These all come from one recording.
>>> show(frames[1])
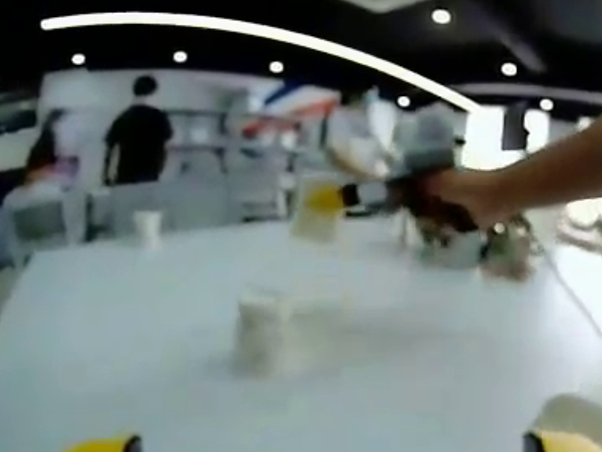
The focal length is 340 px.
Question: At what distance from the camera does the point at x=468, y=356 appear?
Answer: Around 40.0 cm

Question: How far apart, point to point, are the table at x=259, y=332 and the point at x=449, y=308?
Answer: Around 38.6 cm

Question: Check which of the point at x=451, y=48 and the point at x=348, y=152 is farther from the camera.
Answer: The point at x=451, y=48

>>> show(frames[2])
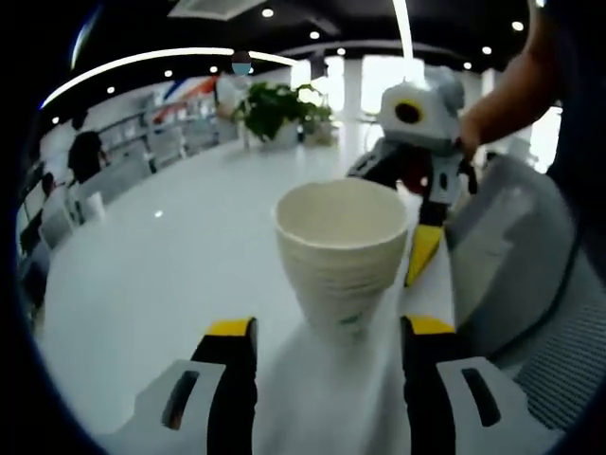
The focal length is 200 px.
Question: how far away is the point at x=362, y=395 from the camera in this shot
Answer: Around 11.3 cm

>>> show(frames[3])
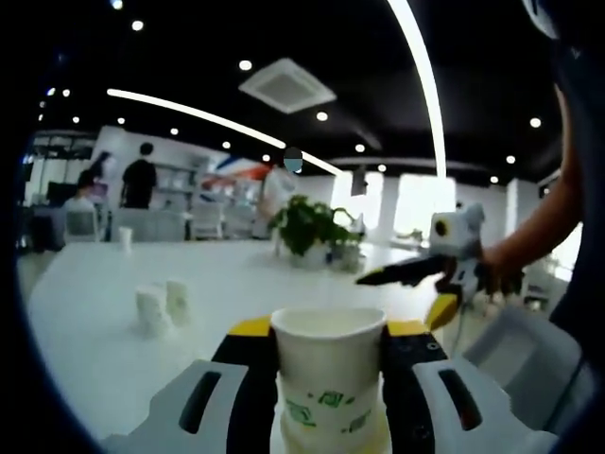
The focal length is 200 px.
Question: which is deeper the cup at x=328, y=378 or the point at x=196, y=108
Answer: The point at x=196, y=108

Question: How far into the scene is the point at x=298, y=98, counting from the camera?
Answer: Around 213.9 cm

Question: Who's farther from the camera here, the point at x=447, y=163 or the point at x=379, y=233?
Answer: The point at x=379, y=233

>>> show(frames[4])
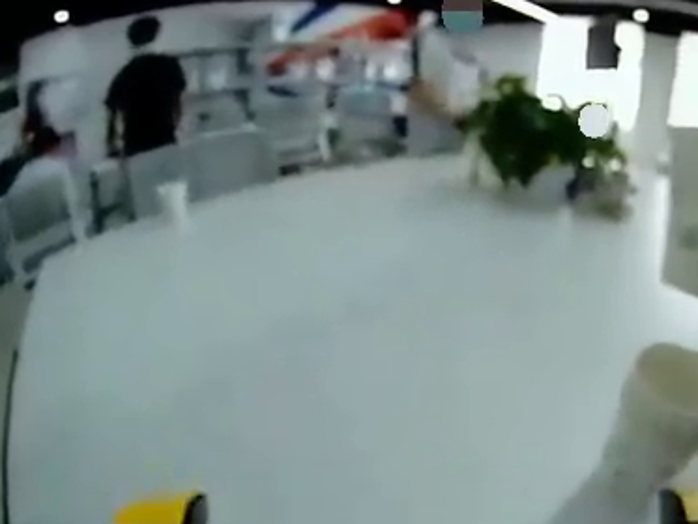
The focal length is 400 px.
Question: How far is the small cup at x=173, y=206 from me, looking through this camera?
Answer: Around 85.4 cm

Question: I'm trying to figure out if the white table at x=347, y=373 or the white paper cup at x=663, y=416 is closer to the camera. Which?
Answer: The white paper cup

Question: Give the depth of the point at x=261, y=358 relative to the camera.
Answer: Around 39.4 cm

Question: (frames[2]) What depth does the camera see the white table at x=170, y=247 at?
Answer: Around 25.6 cm

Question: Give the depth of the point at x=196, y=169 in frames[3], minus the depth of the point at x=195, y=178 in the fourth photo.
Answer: 318.9 cm

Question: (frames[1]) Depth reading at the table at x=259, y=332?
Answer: Around 34.5 cm

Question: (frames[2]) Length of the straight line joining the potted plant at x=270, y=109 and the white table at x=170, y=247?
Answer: Around 59.9 cm

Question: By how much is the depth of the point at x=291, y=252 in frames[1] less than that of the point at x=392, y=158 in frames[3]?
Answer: 352.1 cm

